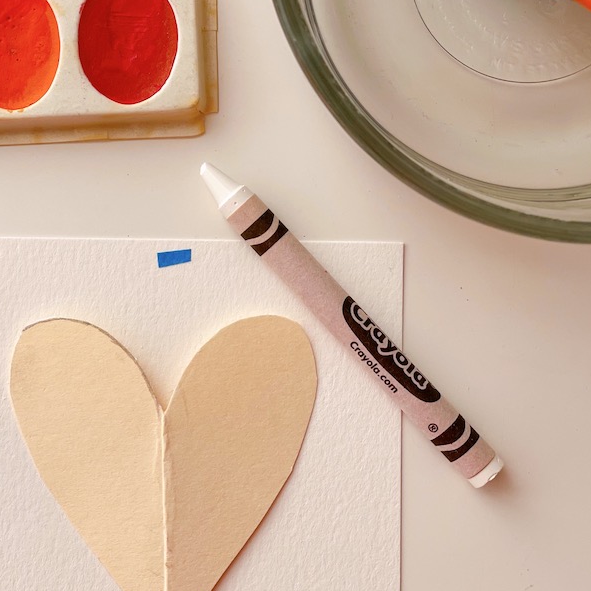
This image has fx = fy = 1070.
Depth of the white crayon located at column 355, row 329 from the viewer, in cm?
Maybe 23 cm.
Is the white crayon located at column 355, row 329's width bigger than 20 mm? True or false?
False
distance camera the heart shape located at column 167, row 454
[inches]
The depth is 9 in.
